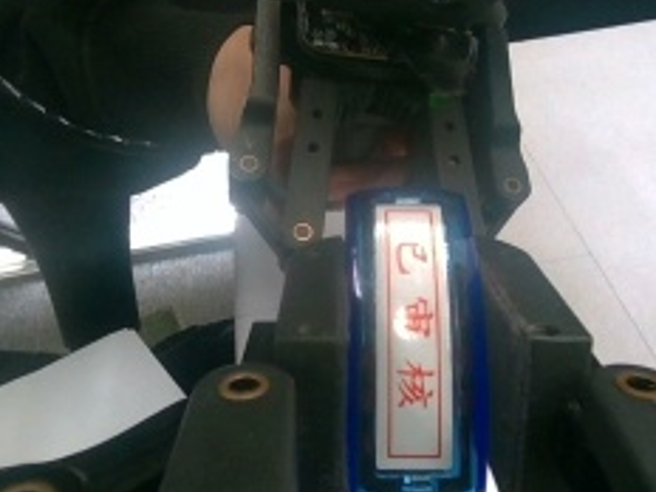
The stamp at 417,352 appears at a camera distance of 8.2 centimeters.
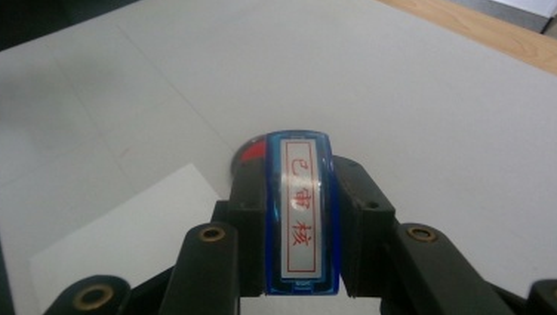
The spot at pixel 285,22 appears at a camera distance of 42.6 centimeters.
